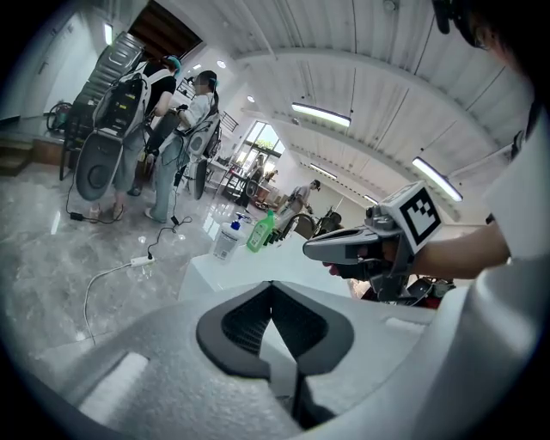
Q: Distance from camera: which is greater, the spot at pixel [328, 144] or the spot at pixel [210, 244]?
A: That would be the spot at pixel [328, 144].
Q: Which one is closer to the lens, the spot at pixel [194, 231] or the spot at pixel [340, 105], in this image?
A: The spot at pixel [194, 231], I think.
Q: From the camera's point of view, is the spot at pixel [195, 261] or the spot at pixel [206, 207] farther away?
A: The spot at pixel [206, 207] lies farther out.
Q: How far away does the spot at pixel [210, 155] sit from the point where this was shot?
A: That's 1.30 m.
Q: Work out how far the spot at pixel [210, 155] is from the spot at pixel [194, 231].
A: roughly 0.93 m
